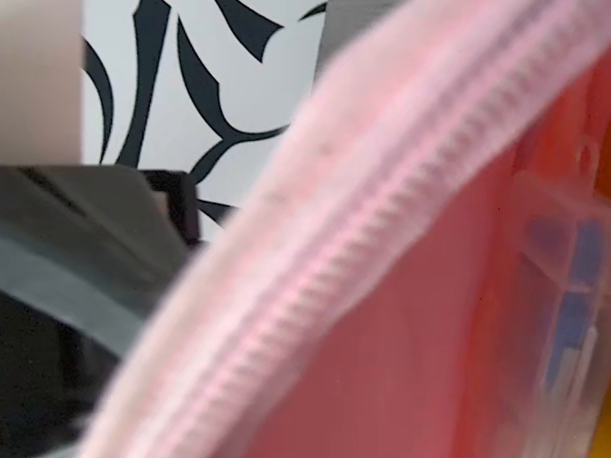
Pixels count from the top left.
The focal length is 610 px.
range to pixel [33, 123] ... 15.6 cm
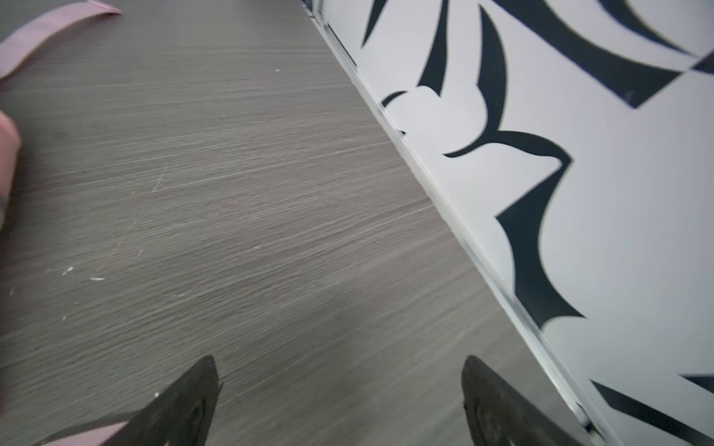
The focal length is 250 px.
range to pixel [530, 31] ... 21.5 cm
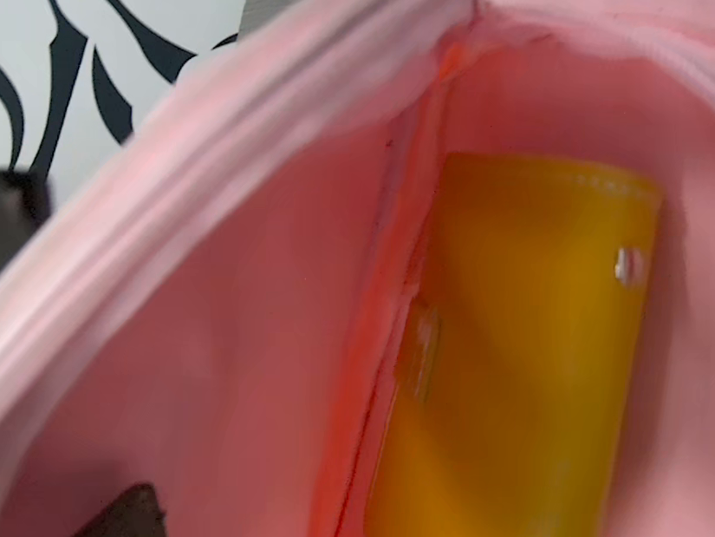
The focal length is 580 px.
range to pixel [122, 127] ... 65.9 cm
